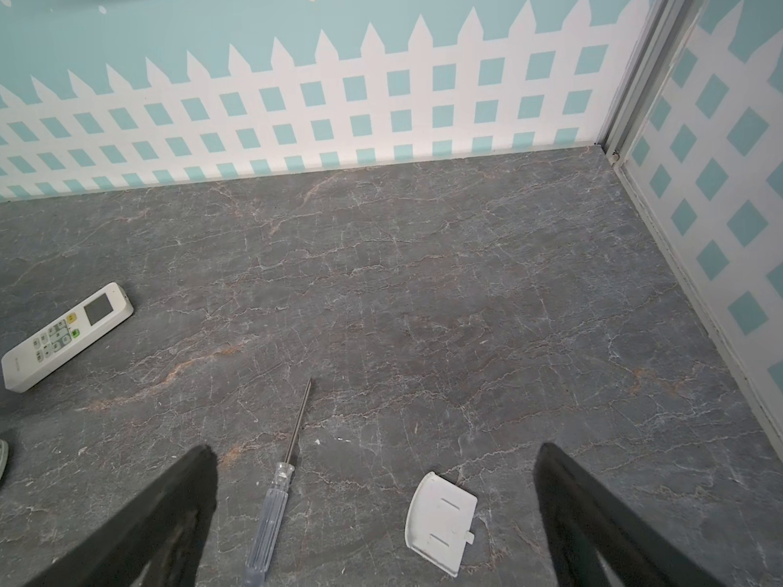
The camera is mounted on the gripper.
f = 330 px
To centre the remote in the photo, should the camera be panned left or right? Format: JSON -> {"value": "left"}
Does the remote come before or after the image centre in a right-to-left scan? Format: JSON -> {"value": "after"}
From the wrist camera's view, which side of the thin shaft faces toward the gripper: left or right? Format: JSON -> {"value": "right"}
